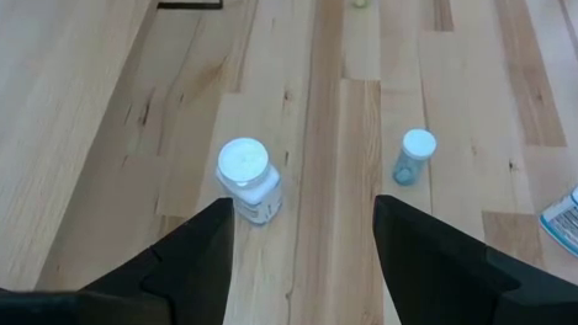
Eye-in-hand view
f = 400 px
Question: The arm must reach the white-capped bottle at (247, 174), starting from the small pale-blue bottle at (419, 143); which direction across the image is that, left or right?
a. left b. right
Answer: a.

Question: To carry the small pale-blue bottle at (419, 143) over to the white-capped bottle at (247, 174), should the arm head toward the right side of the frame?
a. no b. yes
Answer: a.

